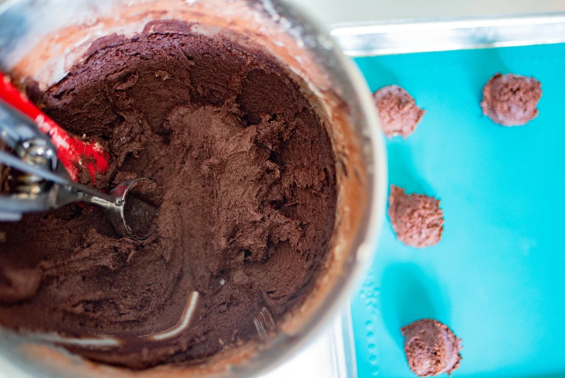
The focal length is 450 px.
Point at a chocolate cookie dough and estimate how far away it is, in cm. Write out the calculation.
Location: (415, 218)
Edges: (390, 185), (438, 242)
Size in pixels = √((438 - 390)² + (242 - 185)²) = 75 px
Real size ≈ 4.7 cm
Distance from the camera = focal length · real size / size in pixels = 450 · 4.7 / 75 = 28.2 cm
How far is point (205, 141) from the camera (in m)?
0.259
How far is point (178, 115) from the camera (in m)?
0.265
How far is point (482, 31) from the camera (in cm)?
30.0
